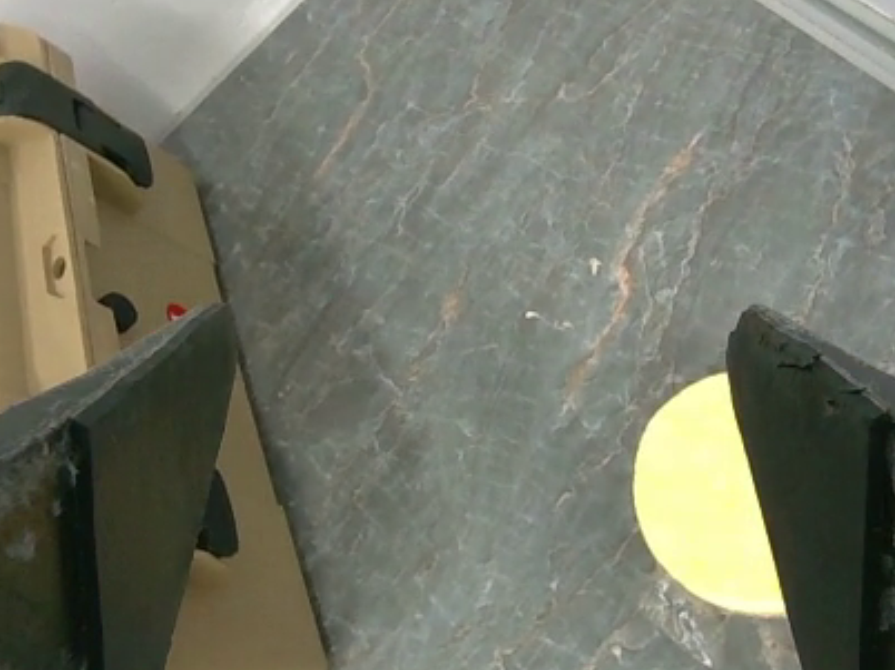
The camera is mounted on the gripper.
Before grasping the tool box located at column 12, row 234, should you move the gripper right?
No.
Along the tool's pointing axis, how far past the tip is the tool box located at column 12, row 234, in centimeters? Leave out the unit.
20.8
